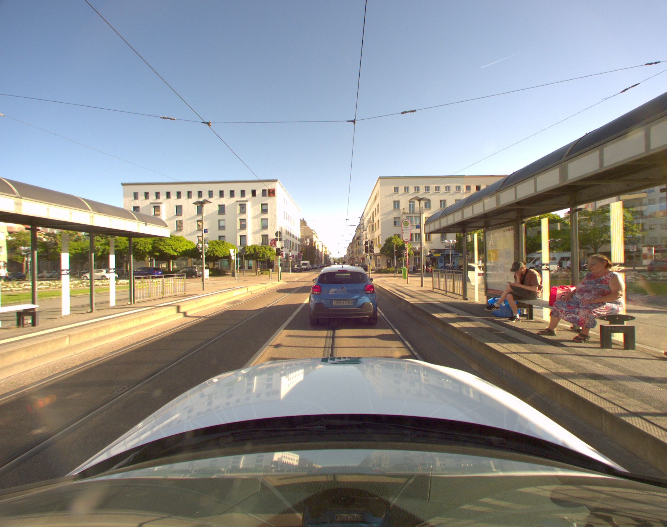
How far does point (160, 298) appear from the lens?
1032 centimetres

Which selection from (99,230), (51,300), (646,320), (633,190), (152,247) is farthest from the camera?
(152,247)

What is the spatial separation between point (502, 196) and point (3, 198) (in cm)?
865

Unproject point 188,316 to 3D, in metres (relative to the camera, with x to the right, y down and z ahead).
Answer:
(-4.57, 1.64, 7.62)

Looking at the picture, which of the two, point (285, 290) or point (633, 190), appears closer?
point (633, 190)

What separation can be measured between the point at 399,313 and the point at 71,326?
7801 mm

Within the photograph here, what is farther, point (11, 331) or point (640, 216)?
point (640, 216)

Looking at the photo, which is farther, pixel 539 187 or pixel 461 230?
pixel 461 230

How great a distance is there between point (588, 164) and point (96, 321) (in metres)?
9.10

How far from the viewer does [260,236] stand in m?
48.5

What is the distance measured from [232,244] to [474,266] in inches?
1881

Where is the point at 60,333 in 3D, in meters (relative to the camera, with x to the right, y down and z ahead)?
(-5.09, 1.30, 4.56)

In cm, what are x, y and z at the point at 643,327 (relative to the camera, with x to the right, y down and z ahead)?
(597, 127, 488)

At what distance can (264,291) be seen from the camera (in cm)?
1448

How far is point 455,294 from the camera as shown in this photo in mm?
9482

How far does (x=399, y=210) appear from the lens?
48208 millimetres

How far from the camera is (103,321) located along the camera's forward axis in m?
5.60

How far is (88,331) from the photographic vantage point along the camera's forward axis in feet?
16.2

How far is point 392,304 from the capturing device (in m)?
8.93

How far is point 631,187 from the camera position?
11.8 ft

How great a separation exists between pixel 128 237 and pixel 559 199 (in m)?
11.9

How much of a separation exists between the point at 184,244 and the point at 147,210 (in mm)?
16716

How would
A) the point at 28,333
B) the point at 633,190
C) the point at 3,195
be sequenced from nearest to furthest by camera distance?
the point at 633,190 < the point at 3,195 < the point at 28,333
